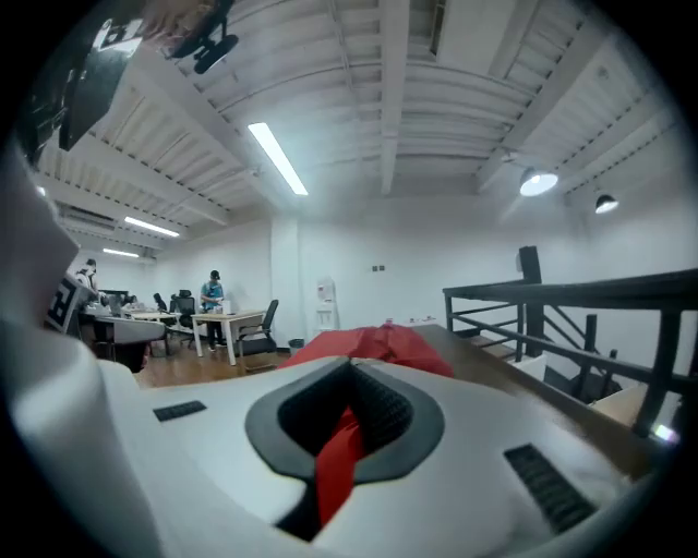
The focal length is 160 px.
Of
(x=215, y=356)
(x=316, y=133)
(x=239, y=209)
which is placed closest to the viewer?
(x=316, y=133)

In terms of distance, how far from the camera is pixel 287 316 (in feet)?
9.12

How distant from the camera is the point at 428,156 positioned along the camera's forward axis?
213.5cm

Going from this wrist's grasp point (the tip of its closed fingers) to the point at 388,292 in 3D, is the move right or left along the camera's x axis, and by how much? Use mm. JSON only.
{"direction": "right", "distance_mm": 662}

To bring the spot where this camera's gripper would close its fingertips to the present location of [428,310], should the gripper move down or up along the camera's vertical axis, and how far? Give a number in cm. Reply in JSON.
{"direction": "down", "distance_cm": 54.1}

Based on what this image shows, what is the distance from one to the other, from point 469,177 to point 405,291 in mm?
2617

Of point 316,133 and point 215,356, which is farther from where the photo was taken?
point 215,356

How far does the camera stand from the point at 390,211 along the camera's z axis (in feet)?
9.29

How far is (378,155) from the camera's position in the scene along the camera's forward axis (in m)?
2.15

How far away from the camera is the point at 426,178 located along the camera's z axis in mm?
2709

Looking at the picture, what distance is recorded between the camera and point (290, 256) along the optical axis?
284.6cm

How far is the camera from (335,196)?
300.9 cm

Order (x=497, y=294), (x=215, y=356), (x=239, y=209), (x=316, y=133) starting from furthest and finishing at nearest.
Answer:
(x=239, y=209), (x=215, y=356), (x=316, y=133), (x=497, y=294)

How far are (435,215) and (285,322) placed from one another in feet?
10.92

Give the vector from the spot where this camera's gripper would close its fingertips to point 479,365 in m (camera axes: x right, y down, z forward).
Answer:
(0.424, 0.241, 0.304)

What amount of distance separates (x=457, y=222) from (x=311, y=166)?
2708 millimetres

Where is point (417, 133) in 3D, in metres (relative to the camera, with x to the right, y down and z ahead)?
(0.899, -1.893, 1.712)

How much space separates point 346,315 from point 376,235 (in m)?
1.49

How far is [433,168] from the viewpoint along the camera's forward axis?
94.99 inches

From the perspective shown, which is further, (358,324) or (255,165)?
(358,324)

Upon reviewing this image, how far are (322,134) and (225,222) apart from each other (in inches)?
116.06

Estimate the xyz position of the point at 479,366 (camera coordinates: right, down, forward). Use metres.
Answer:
(0.413, 0.295, 0.405)

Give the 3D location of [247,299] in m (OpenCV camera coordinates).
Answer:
(-2.141, 0.511, 3.088)

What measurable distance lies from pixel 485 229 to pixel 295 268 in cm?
361.1

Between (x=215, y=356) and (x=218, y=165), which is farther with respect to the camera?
(x=215, y=356)

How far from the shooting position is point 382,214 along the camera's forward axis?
9.364ft

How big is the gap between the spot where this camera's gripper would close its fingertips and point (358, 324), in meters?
2.77
